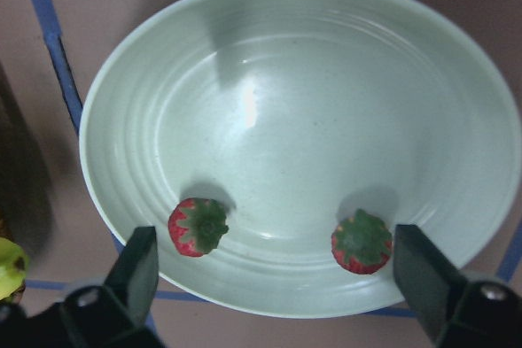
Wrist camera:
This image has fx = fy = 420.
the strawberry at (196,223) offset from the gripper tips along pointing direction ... 0.050 meters
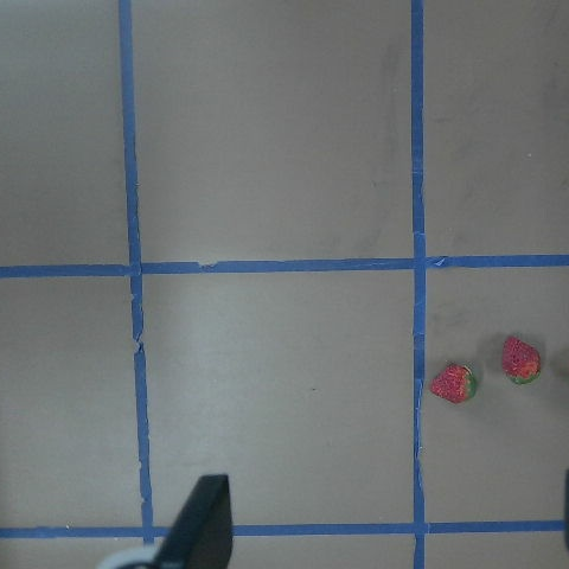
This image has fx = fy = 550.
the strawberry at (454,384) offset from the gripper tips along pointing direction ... 0.290 meters
